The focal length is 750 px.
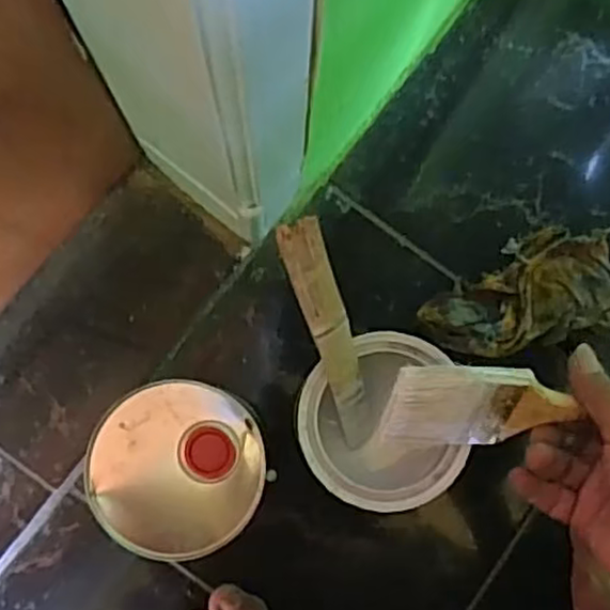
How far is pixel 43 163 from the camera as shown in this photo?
0.452 meters

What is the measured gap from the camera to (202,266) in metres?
0.561

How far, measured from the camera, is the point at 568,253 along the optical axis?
0.575 meters

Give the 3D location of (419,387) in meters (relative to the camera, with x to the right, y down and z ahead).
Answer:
(0.060, 0.043, 0.391)

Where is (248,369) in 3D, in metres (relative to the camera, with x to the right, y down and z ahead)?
(-0.043, 0.049, 0.568)

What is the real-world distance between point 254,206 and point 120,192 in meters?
0.133

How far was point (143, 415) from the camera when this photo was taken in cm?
42.3

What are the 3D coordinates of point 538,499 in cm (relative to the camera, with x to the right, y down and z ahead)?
(13.5, 11.2, 42.3)

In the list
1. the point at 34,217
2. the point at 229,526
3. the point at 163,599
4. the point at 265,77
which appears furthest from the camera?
the point at 163,599

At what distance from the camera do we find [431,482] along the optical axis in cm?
44.7

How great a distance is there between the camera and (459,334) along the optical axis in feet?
1.838

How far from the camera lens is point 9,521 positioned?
53.3 centimetres

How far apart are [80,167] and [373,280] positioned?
8.88 inches

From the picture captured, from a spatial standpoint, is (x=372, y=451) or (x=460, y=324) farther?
(x=460, y=324)

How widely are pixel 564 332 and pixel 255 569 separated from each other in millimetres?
290

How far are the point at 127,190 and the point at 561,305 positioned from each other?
33.6 cm

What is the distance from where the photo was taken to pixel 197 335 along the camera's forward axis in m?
0.558

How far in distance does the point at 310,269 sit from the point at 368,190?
23.7 cm

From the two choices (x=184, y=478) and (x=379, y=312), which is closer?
(x=184, y=478)

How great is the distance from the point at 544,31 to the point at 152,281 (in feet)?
1.235

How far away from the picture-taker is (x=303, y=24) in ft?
1.048

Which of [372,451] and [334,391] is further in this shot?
[372,451]

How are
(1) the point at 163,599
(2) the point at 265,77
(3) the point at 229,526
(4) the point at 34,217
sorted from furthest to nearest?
(1) the point at 163,599 → (4) the point at 34,217 → (3) the point at 229,526 → (2) the point at 265,77
